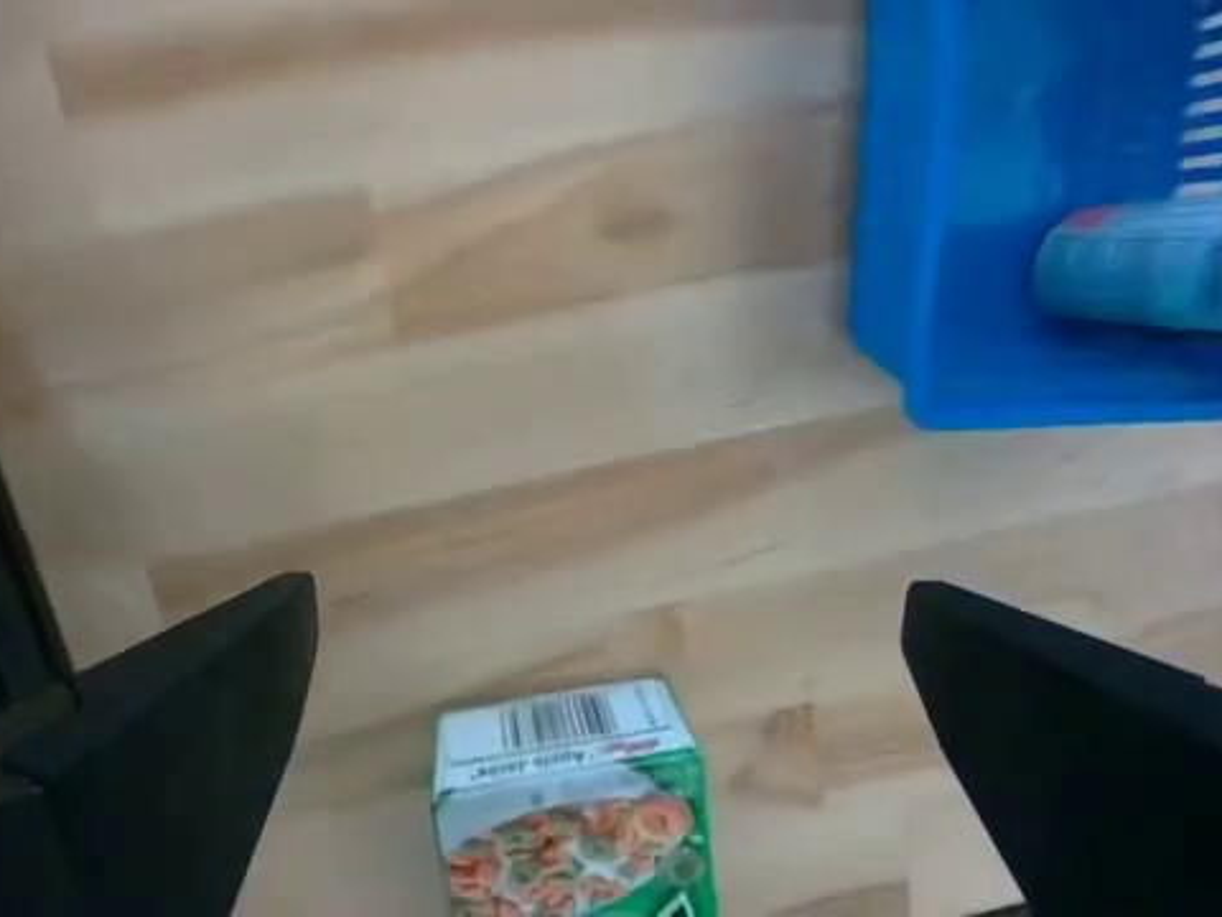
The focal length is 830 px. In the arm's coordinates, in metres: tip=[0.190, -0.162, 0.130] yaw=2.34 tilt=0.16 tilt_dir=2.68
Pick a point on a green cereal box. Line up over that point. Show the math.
Green cereal box: pixel (568, 803)
Spot straight below the gripper: (504, 400)
Error right in the picture ~ 0.010 m
Error up in the picture ~ -0.100 m
Picture right, in the arm's axes = (cos(yaw), sin(yaw)) = (cos(2.34), sin(2.34)) = (-0.696, 0.718)
Picture up, in the arm's axes = (-sin(yaw), cos(yaw)) = (-0.718, -0.696)
Move = error right * picture right + error up * picture up = 0.010 * (-0.696, 0.718) + (-0.100) * (-0.718, -0.696) = (0.065, 0.077) m
Target = tip + move = (0.190, -0.162) + (0.065, 0.077) = (0.255, -0.085) m
Distance to move = sqrt(0.065**2 + 0.077**2) = 0.101 m
Already lined up (within 0.02 m)? 0.101 >= 0.02, so no
